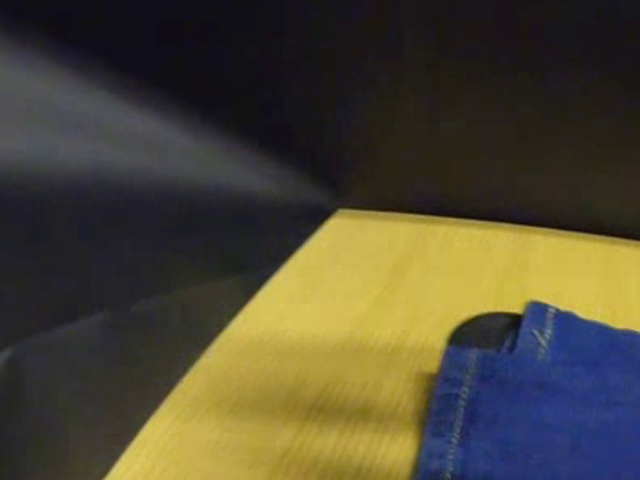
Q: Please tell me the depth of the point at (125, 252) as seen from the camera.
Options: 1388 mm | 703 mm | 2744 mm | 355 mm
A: 355 mm
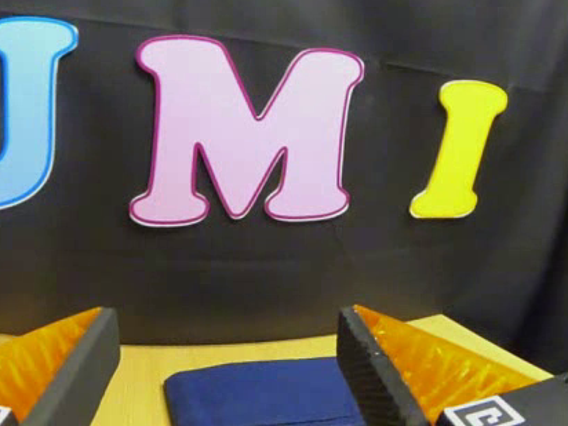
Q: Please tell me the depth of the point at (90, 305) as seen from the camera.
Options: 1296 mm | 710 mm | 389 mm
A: 710 mm
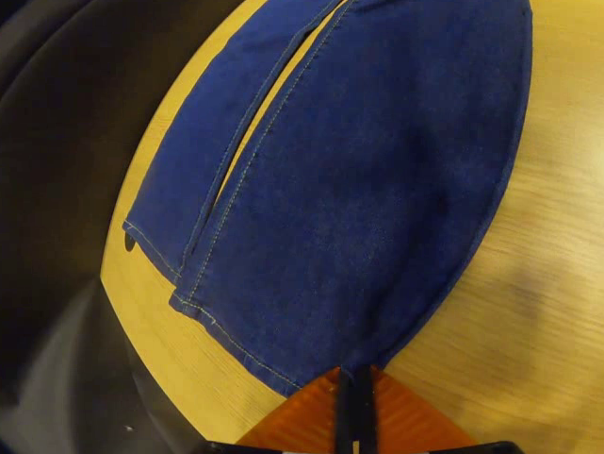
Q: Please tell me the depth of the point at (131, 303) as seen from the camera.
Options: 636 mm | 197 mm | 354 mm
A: 354 mm
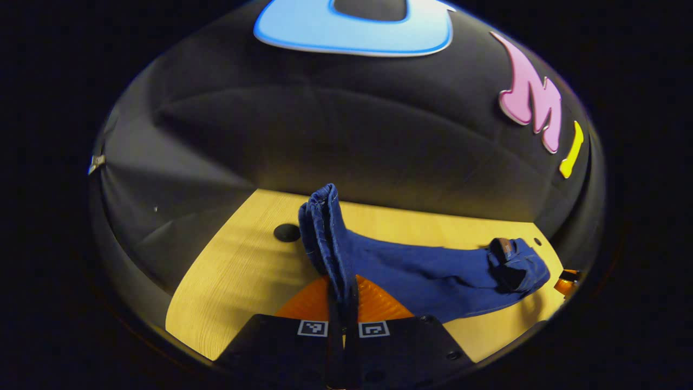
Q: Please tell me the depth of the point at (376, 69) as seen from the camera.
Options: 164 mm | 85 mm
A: 164 mm
